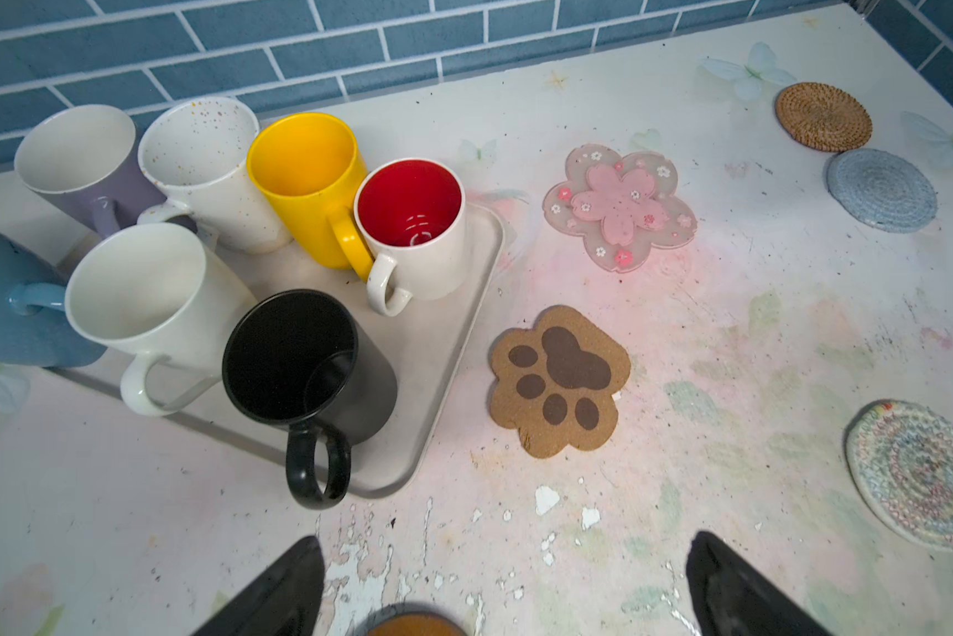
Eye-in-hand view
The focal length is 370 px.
> Is the gripper lined up with the tray at <452, 329> to within 36 millimetres?
no
> how much left or right till im lined up with the black mug at <297, 363>
(in mm)
162 millimetres to the left or so.
> For this image, determine the depth of the tray at <452, 329>. (in mm)
Depth: 336 millimetres.
> If the hand keeps moving straight where it points, how far until the fingertips are level with the black mug at <297, 363> (mm)?
The black mug at <297, 363> is 185 millimetres ahead.
